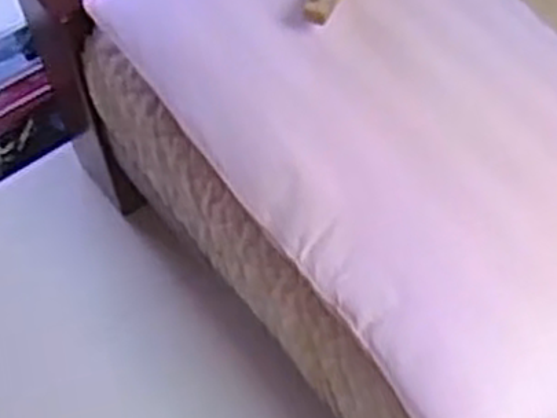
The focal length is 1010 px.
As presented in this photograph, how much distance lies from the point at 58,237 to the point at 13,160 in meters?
0.191

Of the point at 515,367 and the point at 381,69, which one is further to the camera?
the point at 381,69

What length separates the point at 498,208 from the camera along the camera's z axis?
0.888 metres

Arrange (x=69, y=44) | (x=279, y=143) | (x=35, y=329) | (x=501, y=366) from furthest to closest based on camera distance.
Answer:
1. (x=35, y=329)
2. (x=69, y=44)
3. (x=279, y=143)
4. (x=501, y=366)

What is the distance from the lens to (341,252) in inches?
36.39

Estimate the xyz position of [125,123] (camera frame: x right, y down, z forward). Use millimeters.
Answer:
(-176, -100, 1191)

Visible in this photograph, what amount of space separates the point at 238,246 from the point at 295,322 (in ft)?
0.328

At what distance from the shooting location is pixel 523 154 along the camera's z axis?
92.6 cm

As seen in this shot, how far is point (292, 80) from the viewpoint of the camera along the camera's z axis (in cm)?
95.5

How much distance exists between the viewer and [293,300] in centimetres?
105.0

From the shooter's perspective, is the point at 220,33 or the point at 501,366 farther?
the point at 220,33

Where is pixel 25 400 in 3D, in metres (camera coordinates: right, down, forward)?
(-0.341, 0.259, 1.426)

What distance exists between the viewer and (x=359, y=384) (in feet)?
3.386

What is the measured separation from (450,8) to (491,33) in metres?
0.051

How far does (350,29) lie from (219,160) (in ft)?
0.593

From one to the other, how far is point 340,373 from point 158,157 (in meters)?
0.320

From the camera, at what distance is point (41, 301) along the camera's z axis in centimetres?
149.7

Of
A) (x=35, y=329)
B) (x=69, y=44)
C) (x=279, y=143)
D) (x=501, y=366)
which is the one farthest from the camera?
(x=35, y=329)

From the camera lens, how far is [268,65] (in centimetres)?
96.1

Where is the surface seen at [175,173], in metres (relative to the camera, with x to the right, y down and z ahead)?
(-0.114, -0.040, 1.143)

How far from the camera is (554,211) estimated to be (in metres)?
0.891

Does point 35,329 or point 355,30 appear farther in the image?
point 35,329

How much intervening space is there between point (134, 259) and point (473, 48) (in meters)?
0.713
